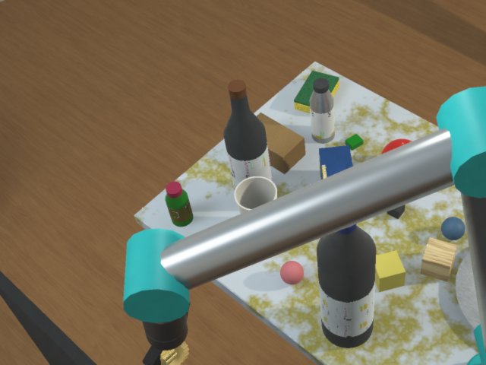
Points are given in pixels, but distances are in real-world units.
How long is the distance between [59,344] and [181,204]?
36.3 centimetres

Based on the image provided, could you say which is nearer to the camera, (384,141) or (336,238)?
(336,238)

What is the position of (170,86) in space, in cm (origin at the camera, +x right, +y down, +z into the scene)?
(-29.2, -38.7, 304.0)

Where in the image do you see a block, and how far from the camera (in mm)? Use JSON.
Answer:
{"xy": [354, 141], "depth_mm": 1543}

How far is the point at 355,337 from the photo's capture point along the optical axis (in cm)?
124.8

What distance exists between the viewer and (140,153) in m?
2.828

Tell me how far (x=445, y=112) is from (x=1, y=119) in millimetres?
2572

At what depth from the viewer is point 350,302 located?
1156 mm

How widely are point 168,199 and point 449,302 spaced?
540 millimetres

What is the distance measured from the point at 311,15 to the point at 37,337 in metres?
2.206

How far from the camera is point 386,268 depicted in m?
1.310

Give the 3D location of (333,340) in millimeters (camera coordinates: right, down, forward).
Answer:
(153, 265, 1272)

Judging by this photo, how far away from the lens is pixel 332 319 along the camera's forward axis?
121.8cm

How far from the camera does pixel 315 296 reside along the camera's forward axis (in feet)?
4.415

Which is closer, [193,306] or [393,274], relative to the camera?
[393,274]

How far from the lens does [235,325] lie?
91.98 inches

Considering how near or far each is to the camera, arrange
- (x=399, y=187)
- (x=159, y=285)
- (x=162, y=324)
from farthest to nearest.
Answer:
(x=162, y=324) → (x=159, y=285) → (x=399, y=187)

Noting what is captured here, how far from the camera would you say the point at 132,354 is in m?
2.313
